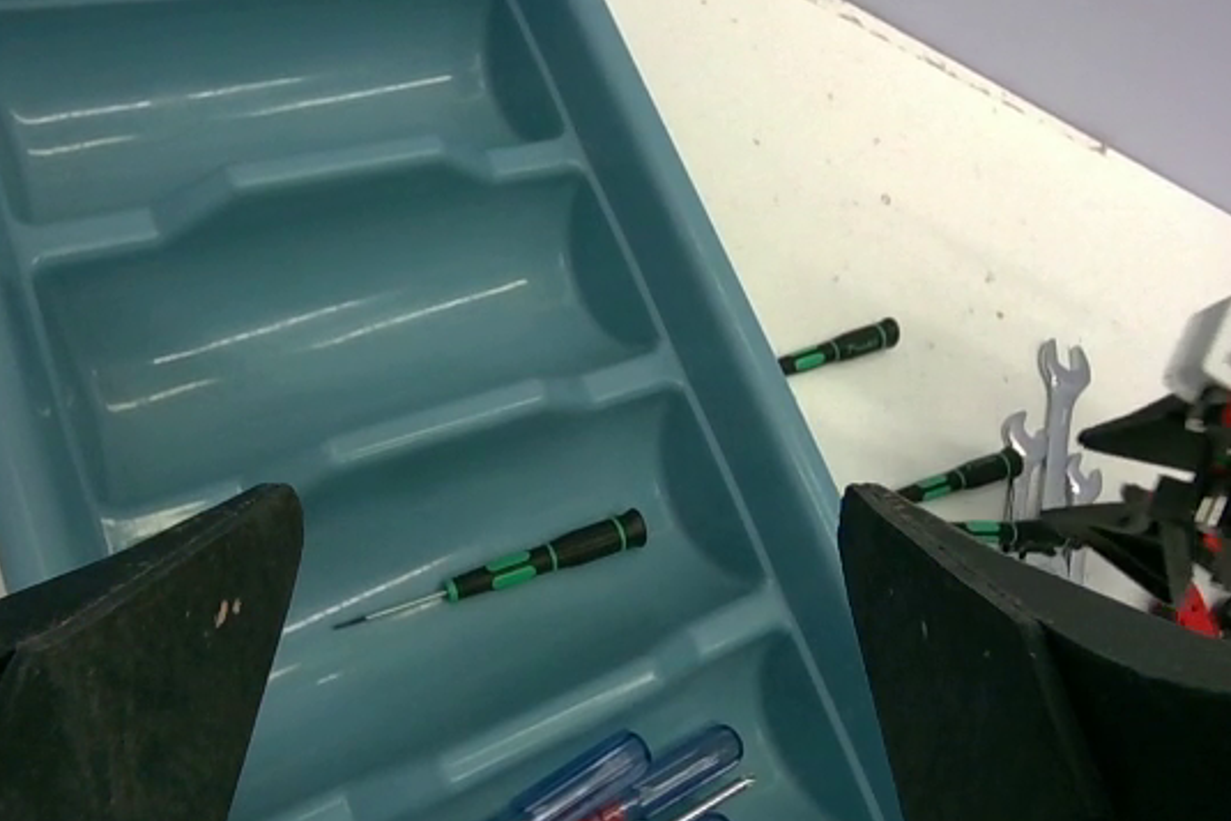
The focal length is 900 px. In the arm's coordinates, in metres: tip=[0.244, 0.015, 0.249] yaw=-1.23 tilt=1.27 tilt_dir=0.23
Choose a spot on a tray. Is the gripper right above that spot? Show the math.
Tray: at (320, 118)
Spot straight below the gripper: (375, 652)
Error right in the image ≈ -0.050 m
Error up in the image ≈ 0.256 m
Image right, in the arm's axes = (cos(yaw), sin(yaw)) = (cos(-1.23), sin(-1.23)) = (0.334, -0.942)
Image up, in the arm's axes = (-sin(yaw), cos(yaw)) = (0.942, 0.334)
Move = error right · image right + error up · image up = -0.050 · (0.334, -0.942) + 0.256 · (0.942, 0.334) = (0.224, 0.133) m
Target = tip + move = (0.244, 0.015) + (0.224, 0.133) = (0.468, 0.148) m
Distance to move = √(0.224² + 0.133²) = 0.261 m
Lined up (within 0.02 m)? 0.261 ≥ 0.02, so no
